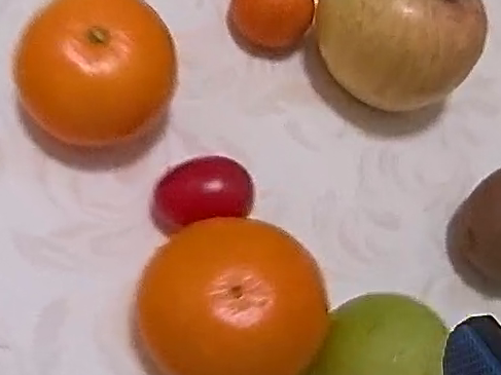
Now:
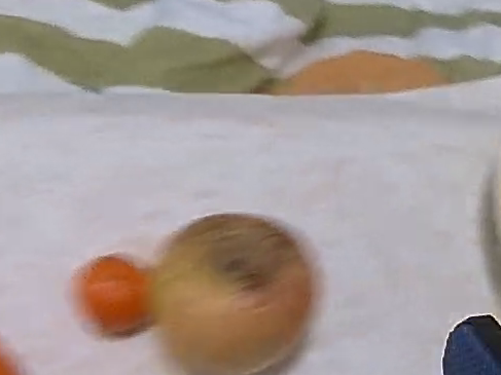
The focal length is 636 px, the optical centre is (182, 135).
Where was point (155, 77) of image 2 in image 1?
out of view
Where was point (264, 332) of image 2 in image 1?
[453, 48]
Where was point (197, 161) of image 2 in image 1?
out of view
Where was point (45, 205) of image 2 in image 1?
out of view
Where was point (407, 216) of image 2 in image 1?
out of view
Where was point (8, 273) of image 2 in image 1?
out of view
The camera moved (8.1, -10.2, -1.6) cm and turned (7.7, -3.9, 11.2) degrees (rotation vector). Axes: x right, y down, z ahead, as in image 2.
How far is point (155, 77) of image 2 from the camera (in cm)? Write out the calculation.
Same point in image 1: out of view, so can't triangulate
Depth by eye ≈ 56.7 cm
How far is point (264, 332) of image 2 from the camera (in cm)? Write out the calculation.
Same point in image 1: (453, 48)
Lens distortion: too large to triangulate
Depth by eye ≈ 24.0 cm
